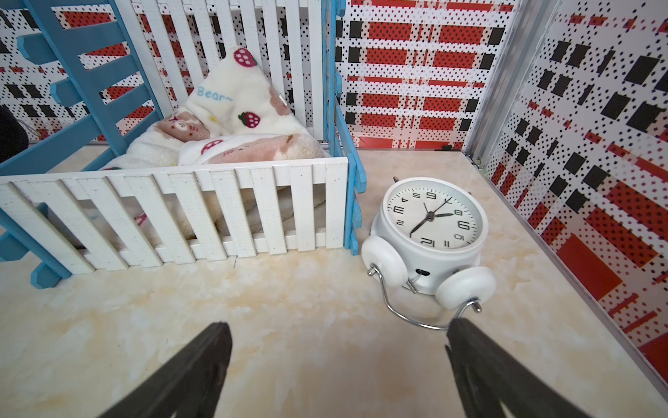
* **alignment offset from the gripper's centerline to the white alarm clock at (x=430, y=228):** right 9.1 centimetres / down 3.3 centimetres
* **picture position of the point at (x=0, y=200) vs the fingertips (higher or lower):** higher
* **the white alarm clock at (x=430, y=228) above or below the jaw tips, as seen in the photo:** above
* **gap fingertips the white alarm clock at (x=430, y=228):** 16.6 centimetres
